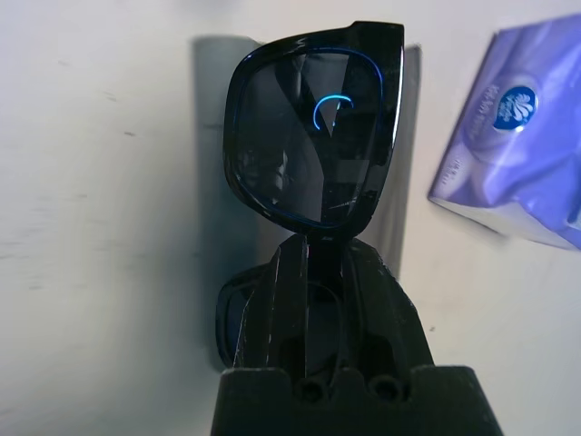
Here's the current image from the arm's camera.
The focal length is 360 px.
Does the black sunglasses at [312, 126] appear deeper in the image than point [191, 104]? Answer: Nope
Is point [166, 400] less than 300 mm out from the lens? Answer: Yep
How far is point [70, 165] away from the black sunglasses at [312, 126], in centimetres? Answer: 9.6
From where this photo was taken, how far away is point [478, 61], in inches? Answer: 9.0
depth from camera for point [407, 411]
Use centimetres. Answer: 5.6
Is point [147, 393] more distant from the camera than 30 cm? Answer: Nope
